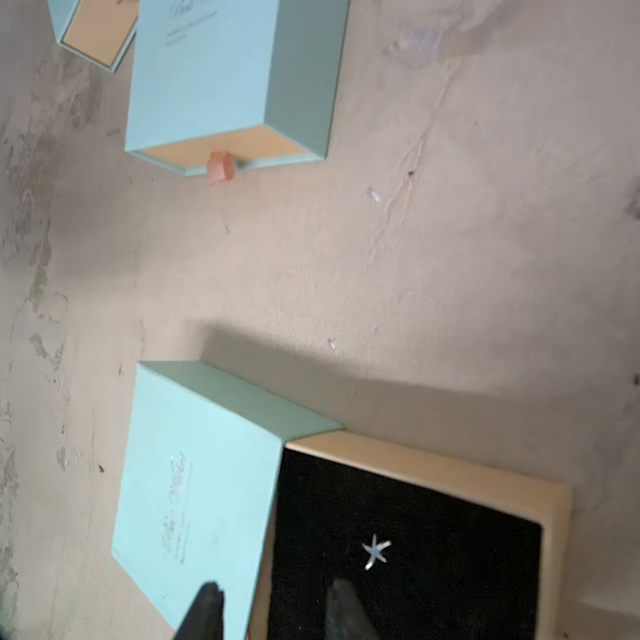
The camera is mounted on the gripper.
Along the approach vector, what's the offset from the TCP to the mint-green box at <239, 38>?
12.5 cm.

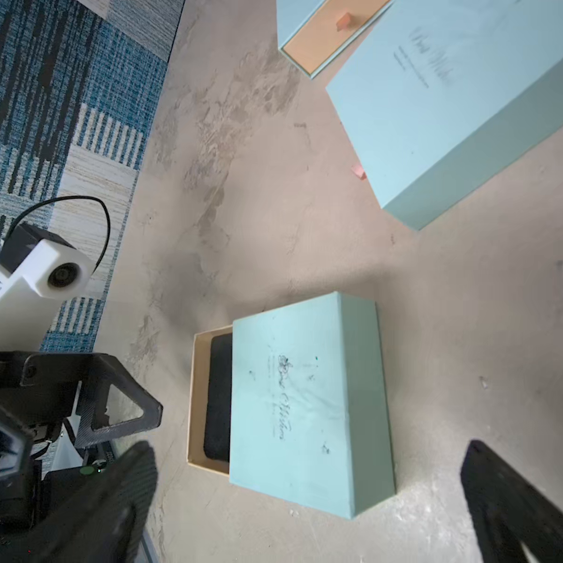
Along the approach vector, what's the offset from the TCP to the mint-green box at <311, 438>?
4.4 cm.

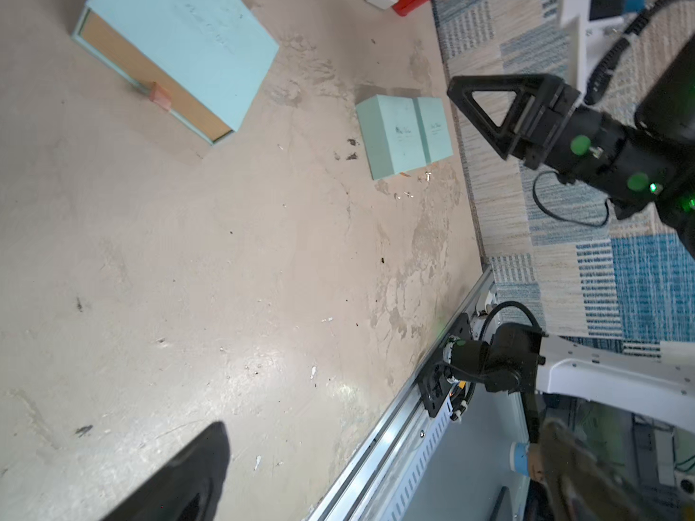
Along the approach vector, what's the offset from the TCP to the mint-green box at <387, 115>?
34.7 cm.

